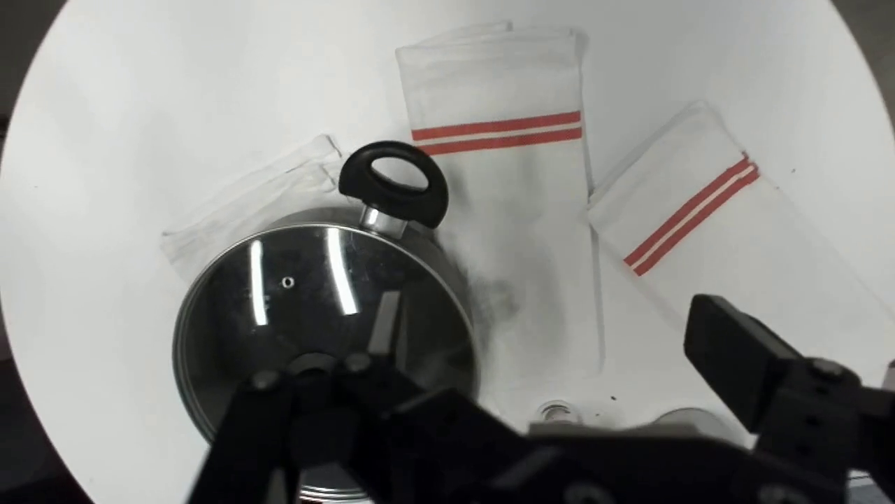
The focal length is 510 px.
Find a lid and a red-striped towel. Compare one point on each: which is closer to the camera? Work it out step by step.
Lid: pixel (318, 282), depth ≈ 38.2 cm
Red-striped towel: pixel (492, 74), depth ≈ 44.5 cm
Compare the depths: 38.2 < 44.5
Closer: lid
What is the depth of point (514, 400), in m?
0.537
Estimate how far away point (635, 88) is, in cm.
45.1
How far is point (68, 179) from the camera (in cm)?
48.0
